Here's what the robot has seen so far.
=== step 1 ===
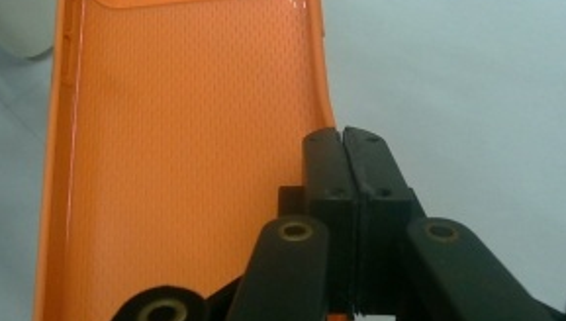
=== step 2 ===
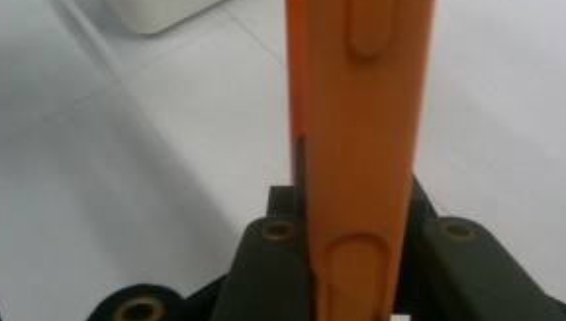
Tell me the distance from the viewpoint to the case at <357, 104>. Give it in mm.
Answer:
56
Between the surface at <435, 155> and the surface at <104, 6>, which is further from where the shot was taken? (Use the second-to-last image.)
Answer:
surface at <435, 155>
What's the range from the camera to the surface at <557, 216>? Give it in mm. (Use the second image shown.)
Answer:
204
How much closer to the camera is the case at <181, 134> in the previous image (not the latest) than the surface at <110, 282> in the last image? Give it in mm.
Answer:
85
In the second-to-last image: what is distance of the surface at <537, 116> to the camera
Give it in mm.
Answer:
226
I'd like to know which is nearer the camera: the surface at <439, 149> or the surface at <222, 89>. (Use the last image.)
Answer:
surface at <439, 149>
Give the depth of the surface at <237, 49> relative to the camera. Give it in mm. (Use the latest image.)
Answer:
290
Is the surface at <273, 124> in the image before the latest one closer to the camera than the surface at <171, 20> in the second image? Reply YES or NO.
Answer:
YES
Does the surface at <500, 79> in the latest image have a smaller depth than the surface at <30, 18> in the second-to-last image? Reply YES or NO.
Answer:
YES
